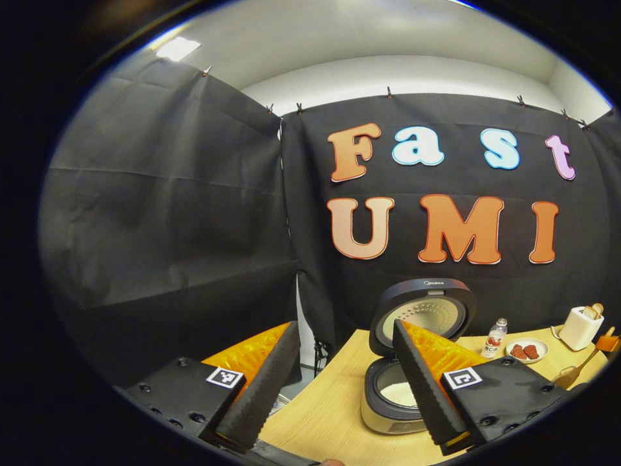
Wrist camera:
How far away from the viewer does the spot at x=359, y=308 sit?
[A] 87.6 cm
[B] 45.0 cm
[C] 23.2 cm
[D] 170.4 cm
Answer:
A
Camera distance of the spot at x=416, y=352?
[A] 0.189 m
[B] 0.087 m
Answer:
B
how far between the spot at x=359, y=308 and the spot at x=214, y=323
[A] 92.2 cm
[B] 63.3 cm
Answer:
B
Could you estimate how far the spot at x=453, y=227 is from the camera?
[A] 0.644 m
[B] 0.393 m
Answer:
A
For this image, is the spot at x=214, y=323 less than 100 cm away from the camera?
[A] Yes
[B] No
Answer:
A
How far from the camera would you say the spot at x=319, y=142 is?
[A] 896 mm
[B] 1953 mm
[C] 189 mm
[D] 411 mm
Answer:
A
